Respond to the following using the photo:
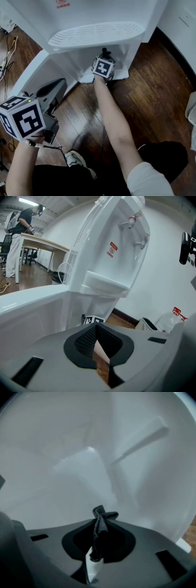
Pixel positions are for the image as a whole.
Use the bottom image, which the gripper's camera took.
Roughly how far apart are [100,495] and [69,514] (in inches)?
4.33

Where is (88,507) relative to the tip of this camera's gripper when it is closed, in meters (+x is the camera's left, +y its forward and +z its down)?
(0.025, 0.054, -0.003)

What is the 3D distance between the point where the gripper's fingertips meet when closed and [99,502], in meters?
0.06

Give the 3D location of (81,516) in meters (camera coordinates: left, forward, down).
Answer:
(0.051, 0.163, 0.080)

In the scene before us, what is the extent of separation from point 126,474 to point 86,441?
0.470 ft

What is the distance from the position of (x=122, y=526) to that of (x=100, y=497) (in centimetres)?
10.2

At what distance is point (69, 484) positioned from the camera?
0.14 metres

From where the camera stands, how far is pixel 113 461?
143 mm

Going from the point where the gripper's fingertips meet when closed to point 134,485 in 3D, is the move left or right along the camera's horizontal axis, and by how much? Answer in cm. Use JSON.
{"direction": "right", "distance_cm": 10.7}

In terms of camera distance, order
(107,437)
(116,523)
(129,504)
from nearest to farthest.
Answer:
1. (116,523)
2. (107,437)
3. (129,504)

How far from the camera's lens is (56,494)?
0.464 feet

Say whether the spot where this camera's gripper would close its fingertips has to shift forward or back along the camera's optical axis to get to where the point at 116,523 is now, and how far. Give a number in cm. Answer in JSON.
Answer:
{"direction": "back", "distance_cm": 2.9}

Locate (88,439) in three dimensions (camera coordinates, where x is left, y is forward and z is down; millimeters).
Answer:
(27, 126, -137)

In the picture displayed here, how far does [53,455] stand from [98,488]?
155 mm

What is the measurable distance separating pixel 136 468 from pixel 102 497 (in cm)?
11.9

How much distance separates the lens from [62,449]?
12.3 centimetres

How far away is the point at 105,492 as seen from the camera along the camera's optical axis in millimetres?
161

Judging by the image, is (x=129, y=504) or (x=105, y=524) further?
(x=129, y=504)

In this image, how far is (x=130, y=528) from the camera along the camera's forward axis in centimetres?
6.1

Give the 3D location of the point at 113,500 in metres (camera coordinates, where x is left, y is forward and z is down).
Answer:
(-0.046, 0.169, 0.031)

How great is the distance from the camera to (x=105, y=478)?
0.508 ft

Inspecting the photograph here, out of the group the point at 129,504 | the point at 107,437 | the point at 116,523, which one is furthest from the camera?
the point at 129,504

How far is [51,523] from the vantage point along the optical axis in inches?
6.06

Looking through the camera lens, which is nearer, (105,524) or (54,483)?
(105,524)

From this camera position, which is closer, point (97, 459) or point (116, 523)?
point (116, 523)

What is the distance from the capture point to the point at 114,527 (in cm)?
7.0

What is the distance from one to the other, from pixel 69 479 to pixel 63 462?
5.0cm
